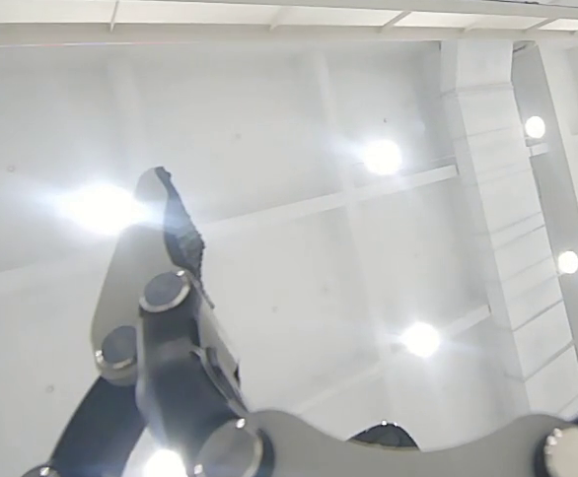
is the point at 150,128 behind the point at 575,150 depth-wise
No.

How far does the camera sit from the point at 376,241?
9.6 ft.

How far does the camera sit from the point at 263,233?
8.7 ft.

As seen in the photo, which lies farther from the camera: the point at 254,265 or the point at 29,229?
The point at 254,265.

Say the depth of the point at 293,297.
9.0 ft.

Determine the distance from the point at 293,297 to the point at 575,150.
10.3 ft.

